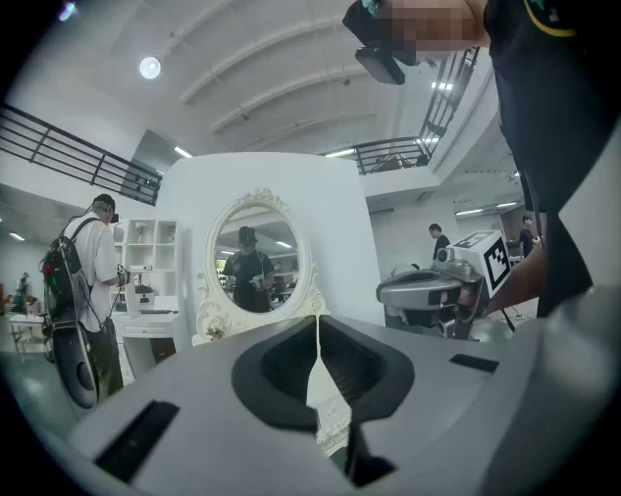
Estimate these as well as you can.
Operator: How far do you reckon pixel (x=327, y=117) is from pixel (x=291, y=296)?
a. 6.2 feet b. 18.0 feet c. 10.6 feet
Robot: b. 18.0 feet
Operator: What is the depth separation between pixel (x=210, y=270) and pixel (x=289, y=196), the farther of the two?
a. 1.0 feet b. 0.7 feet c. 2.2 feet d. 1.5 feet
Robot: c. 2.2 feet
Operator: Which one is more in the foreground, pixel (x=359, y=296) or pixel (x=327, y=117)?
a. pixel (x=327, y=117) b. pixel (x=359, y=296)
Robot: b. pixel (x=359, y=296)
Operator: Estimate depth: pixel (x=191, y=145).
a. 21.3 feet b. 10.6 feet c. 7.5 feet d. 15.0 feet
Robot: b. 10.6 feet
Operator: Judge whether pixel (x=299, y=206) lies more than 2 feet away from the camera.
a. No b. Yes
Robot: b. Yes
